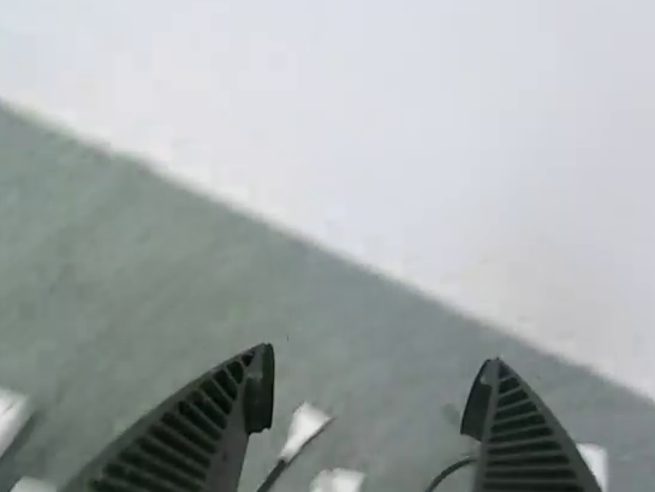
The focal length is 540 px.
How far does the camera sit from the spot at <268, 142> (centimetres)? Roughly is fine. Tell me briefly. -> Maybe 46 centimeters.
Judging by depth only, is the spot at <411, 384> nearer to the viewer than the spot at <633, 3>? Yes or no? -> No.
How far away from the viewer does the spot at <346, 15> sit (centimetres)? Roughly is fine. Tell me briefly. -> That's 36 centimeters.
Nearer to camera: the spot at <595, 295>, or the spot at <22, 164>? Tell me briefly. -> Going with the spot at <595, 295>.
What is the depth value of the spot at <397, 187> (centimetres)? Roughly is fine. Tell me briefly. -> About 45 centimeters from the camera.
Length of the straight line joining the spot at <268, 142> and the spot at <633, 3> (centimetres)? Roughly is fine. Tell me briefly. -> ~27 centimeters
